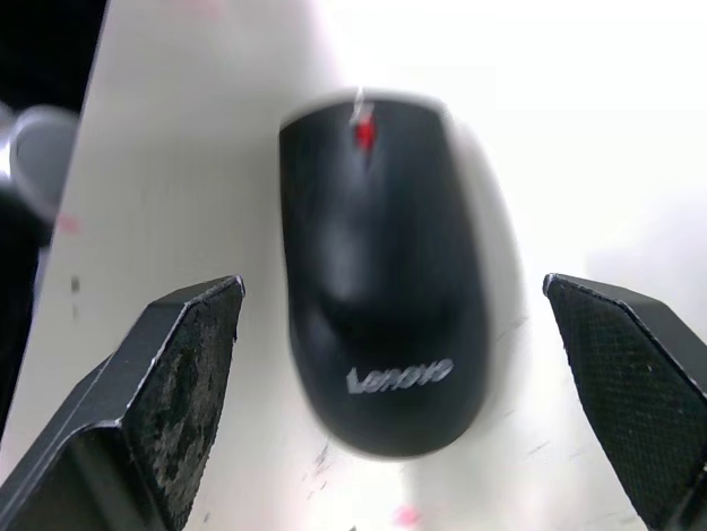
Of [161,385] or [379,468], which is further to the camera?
[379,468]

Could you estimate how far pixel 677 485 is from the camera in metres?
0.062

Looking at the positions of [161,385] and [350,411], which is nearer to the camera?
[161,385]

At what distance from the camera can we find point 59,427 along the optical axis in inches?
2.17

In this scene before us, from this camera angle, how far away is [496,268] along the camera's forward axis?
0.149m

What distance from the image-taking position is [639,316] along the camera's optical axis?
7.0cm

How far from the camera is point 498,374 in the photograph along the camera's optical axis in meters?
0.137

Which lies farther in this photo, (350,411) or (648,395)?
(350,411)

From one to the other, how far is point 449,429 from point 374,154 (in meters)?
0.081

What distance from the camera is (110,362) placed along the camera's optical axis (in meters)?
0.063

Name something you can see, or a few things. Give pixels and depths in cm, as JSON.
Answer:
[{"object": "mouse cover", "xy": [380, 277], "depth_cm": 12.0}]

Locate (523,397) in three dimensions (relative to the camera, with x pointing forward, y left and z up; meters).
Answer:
(0.134, -0.051, -0.040)

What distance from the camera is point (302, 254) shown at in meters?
0.132

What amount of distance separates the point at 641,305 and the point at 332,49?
15.4 cm

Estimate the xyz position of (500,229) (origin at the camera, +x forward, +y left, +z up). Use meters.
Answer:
(0.153, -0.051, 0.012)

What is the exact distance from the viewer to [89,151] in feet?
0.572

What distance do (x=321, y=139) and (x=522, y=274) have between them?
7.9 cm

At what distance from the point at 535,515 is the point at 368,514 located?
4.7cm
